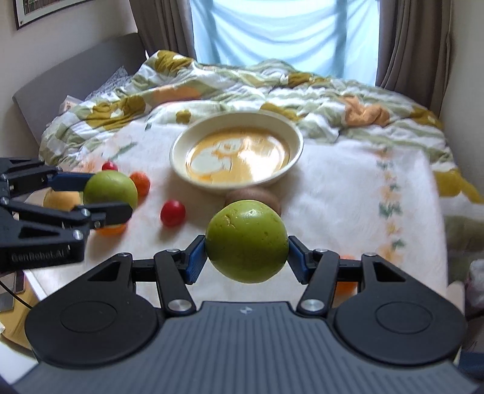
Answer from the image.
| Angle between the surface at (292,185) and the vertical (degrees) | 90 deg |
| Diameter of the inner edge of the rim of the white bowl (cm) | 18cm |
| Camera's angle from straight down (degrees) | 42 deg |
